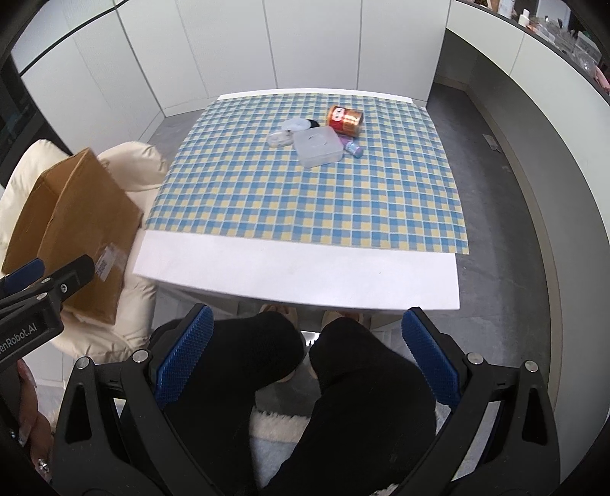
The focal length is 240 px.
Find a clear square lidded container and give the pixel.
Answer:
(318, 146)

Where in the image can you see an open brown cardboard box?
(64, 225)

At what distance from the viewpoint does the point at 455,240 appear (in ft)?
1.090

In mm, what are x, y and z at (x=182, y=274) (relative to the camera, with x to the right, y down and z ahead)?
(-198, 53, 337)

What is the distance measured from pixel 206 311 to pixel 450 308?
32.7cm

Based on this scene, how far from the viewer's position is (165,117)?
1362mm

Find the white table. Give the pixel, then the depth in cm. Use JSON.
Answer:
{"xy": [297, 273], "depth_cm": 32.9}

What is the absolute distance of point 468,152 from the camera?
102.3cm

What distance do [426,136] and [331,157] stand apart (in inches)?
9.62

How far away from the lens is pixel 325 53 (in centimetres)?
95.2

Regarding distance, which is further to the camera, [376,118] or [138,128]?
[138,128]

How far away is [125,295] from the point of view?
37.3cm

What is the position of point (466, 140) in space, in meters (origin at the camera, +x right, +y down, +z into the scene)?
(0.958, -0.600, 1.068)

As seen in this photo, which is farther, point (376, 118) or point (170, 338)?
point (376, 118)

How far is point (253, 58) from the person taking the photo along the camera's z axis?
99.9 cm

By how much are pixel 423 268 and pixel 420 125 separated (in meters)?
0.352

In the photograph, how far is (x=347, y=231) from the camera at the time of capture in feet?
1.152

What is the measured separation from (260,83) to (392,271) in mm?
1350

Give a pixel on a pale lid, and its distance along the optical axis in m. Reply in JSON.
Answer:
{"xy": [297, 124], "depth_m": 0.425}

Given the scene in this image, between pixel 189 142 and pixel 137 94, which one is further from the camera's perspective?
pixel 137 94

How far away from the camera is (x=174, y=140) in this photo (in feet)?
3.950

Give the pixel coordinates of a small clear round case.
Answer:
[279,137]
